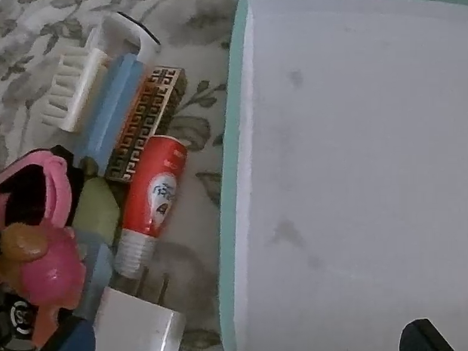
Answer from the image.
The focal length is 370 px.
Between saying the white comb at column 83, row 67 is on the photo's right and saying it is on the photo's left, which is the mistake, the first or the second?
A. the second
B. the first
B.
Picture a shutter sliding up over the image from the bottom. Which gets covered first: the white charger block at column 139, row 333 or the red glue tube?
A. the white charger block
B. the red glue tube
A.
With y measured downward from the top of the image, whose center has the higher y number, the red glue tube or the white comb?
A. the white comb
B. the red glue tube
B.
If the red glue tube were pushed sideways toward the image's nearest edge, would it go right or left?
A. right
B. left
B.
